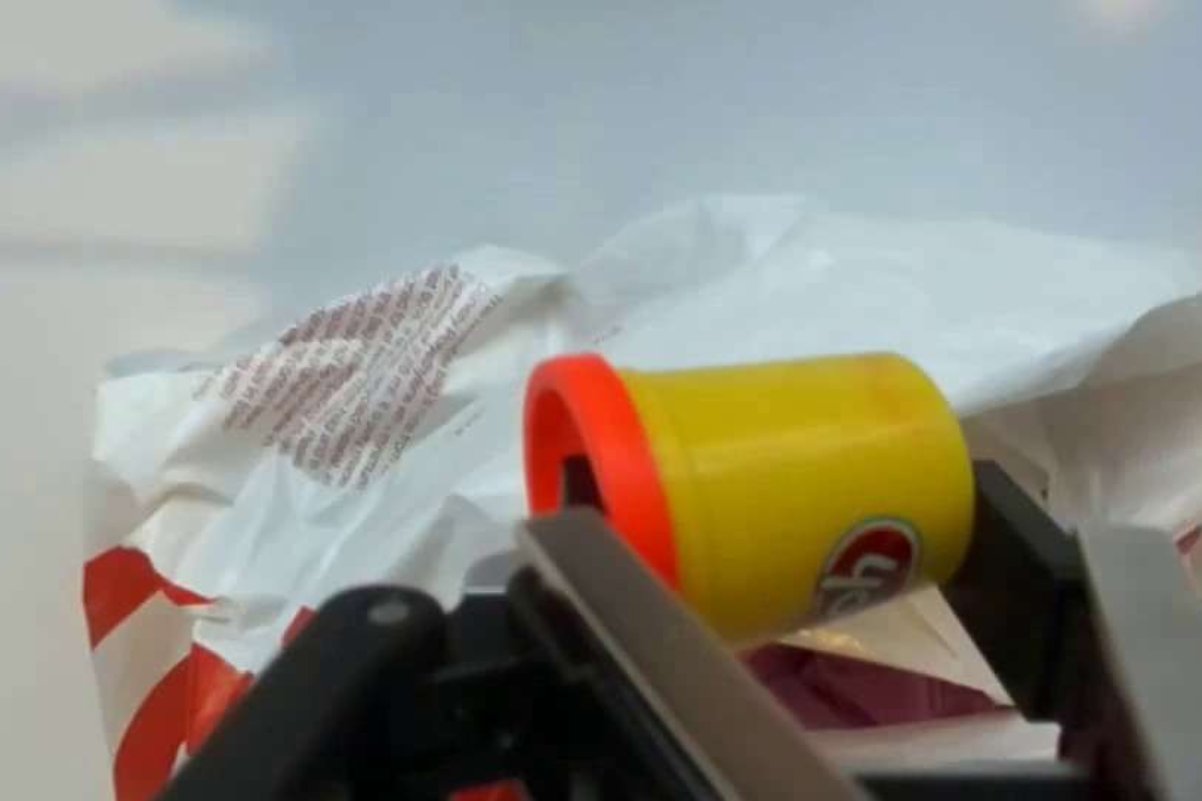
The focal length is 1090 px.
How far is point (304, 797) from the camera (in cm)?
8.6
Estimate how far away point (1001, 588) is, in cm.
14.8
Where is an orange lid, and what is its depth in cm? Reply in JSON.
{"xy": [616, 452], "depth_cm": 14.4}
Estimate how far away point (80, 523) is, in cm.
36.6
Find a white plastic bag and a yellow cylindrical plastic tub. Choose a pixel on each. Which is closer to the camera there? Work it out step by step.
White plastic bag: pixel (307, 452), depth ≈ 31.4 cm
Yellow cylindrical plastic tub: pixel (780, 478), depth ≈ 14.5 cm
Compare the depths: 14.5 < 31.4
Answer: yellow cylindrical plastic tub
